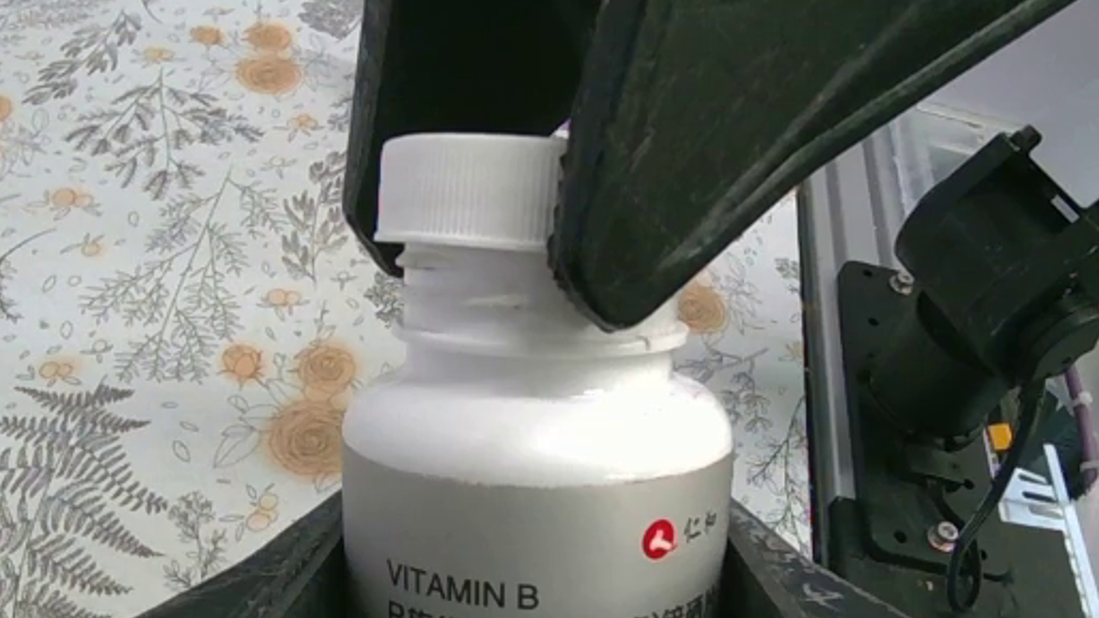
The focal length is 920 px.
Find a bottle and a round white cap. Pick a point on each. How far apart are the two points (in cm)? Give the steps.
Bottle: pixel (537, 445), depth ≈ 9.8 cm
Round white cap: pixel (469, 193), depth ≈ 9.7 cm
Difference across the image ≈ 2.7 cm
Depth difference = 9.8 - 9.7 = 0.1 cm
Distance = √(difference across the image² + depth difference²) = √(2.7² + 0.1²) = 2.7 cm
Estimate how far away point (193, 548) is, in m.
0.375
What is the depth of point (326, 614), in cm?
11.4
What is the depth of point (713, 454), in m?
0.106
